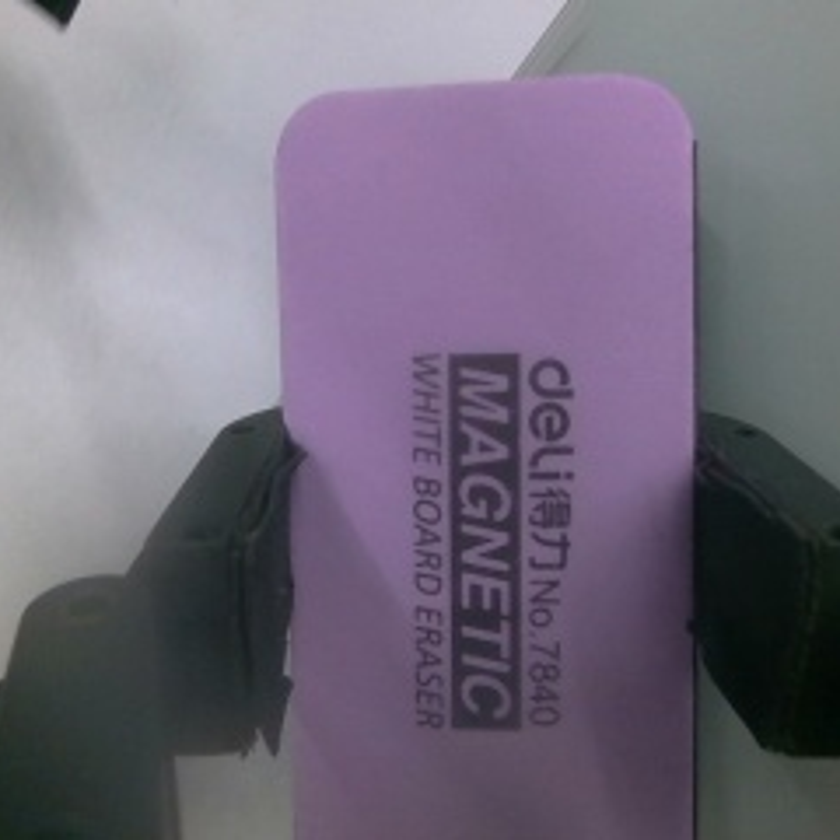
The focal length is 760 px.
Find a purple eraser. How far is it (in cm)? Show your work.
Position in the image: (484, 201)
Endpoints: (306, 462), (691, 457)
Size in the image = sqrt((691 - 306)^2 + (462 - 457)^2) = 385 px
Physical size: about 4.2 cm
Distance from the camera = focal length * physical size / size in the image = 760 * 4.2 / 385 = 8.3 cm
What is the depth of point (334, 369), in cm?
8.3
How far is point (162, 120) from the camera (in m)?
0.269
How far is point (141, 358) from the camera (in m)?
0.222
